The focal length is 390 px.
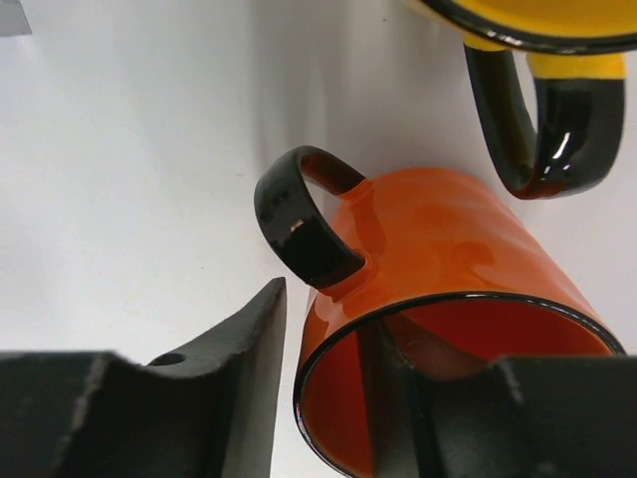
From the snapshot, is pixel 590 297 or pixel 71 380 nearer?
pixel 71 380

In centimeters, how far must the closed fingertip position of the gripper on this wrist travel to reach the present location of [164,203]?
8.0

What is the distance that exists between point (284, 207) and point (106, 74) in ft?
0.350

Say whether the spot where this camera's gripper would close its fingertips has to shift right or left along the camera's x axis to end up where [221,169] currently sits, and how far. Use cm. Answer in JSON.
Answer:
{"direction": "left", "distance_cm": 4.1}

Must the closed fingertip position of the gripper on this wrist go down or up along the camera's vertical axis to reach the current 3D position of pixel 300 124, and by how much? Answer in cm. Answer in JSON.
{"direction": "up", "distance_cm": 6.1}

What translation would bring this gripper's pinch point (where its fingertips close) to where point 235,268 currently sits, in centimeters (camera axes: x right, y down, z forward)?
(-4.1, -0.4, 3.9)

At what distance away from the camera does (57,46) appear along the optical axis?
5.53 inches

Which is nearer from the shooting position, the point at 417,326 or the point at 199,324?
the point at 417,326

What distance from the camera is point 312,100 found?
0.472 feet

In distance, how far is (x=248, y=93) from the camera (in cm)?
14.4

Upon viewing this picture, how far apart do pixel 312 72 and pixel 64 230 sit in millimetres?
140

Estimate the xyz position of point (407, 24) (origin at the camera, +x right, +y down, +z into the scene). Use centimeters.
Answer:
(2.8, -7.2, 12.8)

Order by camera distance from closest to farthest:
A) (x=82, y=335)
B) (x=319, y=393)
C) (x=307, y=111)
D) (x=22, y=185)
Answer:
1. (x=319, y=393)
2. (x=307, y=111)
3. (x=22, y=185)
4. (x=82, y=335)

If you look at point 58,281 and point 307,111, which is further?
point 58,281

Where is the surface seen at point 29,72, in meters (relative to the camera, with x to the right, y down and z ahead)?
(-0.112, -0.064, 0.146)

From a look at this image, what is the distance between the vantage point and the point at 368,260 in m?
0.098

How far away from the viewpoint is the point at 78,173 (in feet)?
0.550

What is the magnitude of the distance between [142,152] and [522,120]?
140 mm

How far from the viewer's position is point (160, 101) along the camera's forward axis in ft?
0.486

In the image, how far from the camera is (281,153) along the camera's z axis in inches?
6.13

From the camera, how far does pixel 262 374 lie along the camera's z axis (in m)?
0.098

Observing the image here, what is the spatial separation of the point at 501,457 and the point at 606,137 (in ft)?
0.198

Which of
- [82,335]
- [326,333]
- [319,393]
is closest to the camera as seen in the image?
[326,333]

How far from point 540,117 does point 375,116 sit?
0.081 metres

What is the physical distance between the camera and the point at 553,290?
0.286 ft

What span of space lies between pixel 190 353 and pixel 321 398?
0.199 feet

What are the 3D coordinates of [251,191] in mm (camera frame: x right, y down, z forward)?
(-30, -21, 166)
